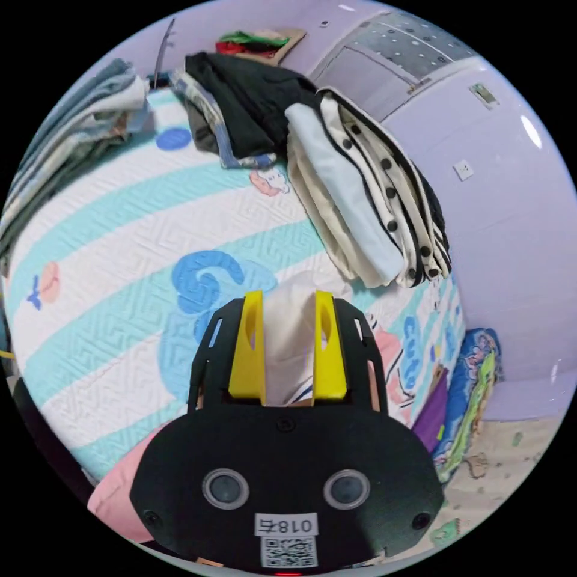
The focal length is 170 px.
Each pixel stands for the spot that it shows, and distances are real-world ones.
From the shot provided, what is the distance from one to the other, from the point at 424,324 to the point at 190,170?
1.901ft

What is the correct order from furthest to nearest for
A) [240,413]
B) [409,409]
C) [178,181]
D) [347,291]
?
1. [409,409]
2. [347,291]
3. [178,181]
4. [240,413]

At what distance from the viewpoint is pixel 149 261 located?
0.129m

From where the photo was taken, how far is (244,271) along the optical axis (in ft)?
0.585

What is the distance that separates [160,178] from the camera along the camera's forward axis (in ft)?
0.445

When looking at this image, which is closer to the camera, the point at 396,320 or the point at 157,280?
the point at 157,280

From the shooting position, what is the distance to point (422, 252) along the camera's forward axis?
17.1cm

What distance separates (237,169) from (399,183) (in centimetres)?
20.6

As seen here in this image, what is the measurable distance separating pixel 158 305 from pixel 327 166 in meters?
0.231

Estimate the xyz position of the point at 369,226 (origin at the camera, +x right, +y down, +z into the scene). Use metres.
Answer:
(0.093, -0.079, 0.177)

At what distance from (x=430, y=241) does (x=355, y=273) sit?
0.355 feet

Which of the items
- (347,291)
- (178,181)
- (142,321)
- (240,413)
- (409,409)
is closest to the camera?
(240,413)

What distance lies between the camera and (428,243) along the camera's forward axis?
0.525 ft

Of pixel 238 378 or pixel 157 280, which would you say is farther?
pixel 157 280

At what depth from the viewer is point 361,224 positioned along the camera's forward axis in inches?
6.94

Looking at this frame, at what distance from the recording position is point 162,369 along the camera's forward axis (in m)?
0.123

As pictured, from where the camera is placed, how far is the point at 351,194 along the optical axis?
17.0 cm

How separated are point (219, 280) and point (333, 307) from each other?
0.392 ft

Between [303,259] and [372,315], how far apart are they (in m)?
0.152

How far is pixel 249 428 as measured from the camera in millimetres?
43

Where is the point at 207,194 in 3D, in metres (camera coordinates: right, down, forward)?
(-0.098, -0.116, 0.164)

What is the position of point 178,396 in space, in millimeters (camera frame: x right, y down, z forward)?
(-109, 100, 125)

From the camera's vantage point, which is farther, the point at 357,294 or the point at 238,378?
the point at 357,294
